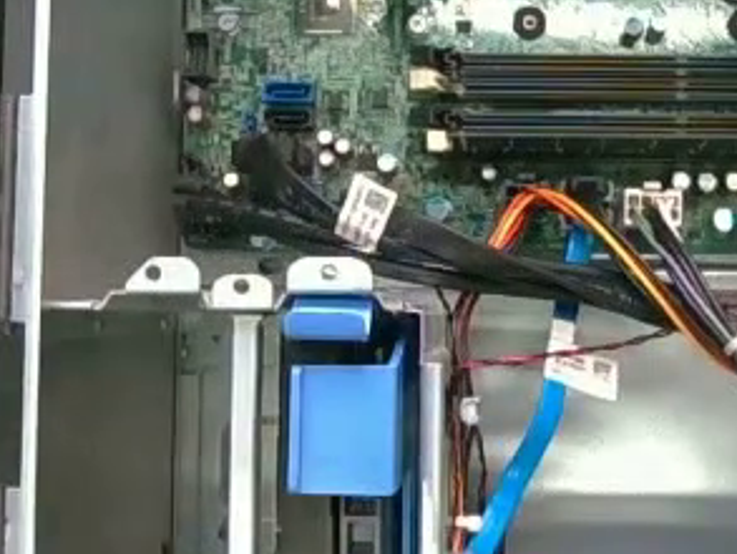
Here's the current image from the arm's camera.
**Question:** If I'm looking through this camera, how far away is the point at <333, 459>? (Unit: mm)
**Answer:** 204 mm.

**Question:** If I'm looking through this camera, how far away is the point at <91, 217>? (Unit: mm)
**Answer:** 272 mm.

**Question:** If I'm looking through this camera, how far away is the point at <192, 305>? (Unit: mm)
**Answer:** 225 mm.

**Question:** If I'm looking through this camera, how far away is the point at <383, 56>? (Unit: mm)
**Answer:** 348 mm.

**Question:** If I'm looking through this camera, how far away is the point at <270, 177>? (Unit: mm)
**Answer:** 296 mm.

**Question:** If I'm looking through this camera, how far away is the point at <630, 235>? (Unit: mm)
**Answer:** 303 mm.

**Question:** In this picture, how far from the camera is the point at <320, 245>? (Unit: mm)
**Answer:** 290 mm.

